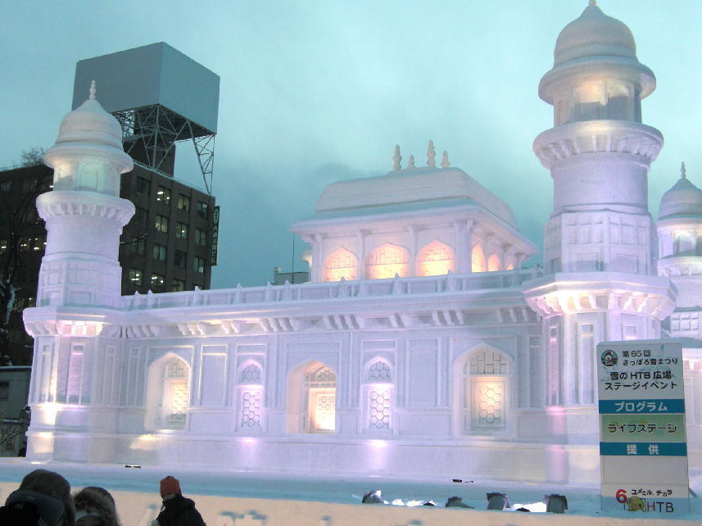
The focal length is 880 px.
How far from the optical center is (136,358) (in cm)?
3171

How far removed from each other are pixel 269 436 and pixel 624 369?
17751 mm

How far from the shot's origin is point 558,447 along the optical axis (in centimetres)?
2262

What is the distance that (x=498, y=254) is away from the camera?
1313 inches

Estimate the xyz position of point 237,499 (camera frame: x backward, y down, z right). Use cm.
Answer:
(-1269, 338, -162)

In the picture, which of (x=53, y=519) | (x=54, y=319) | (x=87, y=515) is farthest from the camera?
(x=54, y=319)

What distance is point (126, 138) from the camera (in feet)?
216

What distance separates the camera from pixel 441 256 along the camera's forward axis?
30645mm

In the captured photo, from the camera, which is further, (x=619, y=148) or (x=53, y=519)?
(x=619, y=148)

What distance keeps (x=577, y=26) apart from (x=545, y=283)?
24.6ft

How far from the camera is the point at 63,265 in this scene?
99.8 ft

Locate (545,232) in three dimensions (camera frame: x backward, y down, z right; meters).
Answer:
(-24.14, -0.84, 5.34)

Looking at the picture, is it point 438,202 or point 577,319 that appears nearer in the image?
point 577,319

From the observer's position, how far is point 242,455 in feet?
94.4

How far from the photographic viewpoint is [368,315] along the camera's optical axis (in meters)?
27.4

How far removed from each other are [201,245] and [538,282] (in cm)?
4880

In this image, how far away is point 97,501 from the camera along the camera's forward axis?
18.5 feet

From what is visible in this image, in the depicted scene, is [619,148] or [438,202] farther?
[438,202]

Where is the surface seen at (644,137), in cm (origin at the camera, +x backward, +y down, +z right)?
(-2340, -337, 785)

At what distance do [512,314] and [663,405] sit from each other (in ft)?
43.2

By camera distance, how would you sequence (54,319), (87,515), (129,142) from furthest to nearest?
(129,142)
(54,319)
(87,515)

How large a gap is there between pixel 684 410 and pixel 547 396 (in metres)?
11.4

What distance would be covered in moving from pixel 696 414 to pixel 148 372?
1978cm
